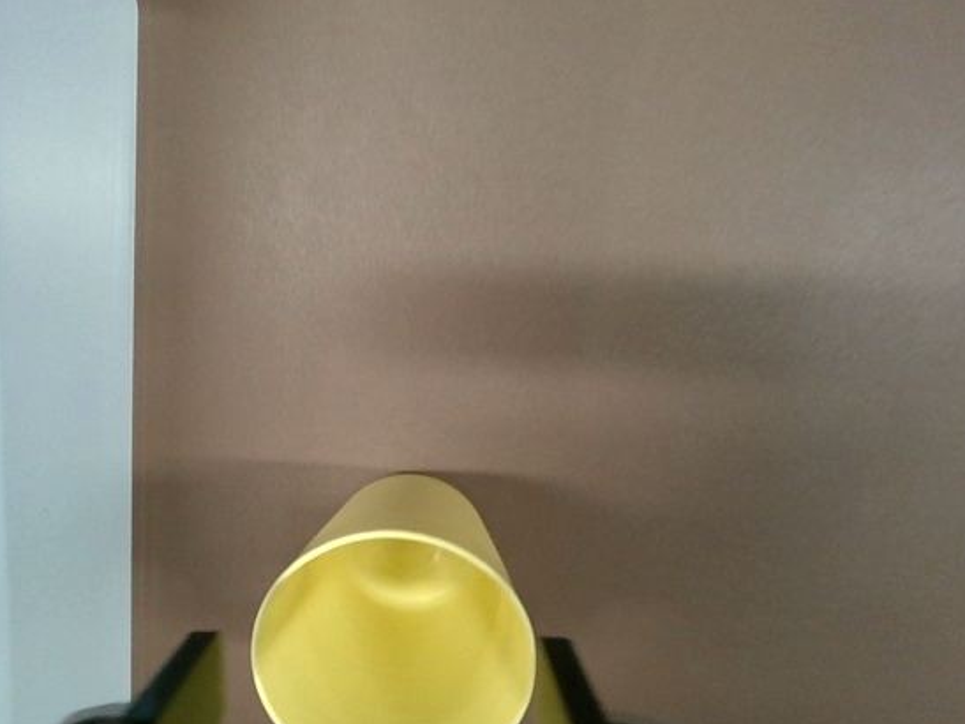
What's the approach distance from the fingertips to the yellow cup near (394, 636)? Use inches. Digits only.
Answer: 3.4
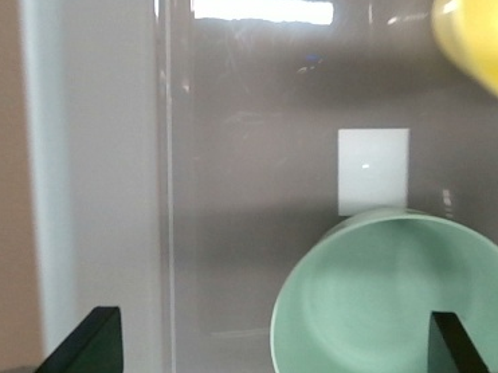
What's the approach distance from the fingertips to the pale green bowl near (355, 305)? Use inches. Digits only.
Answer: 4.5
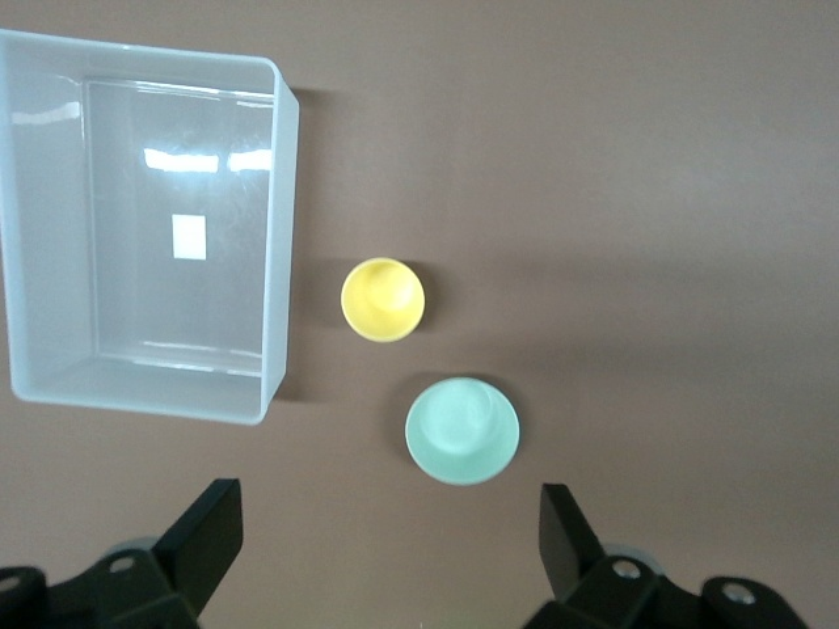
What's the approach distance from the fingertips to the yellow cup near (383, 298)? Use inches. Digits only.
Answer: 15.4
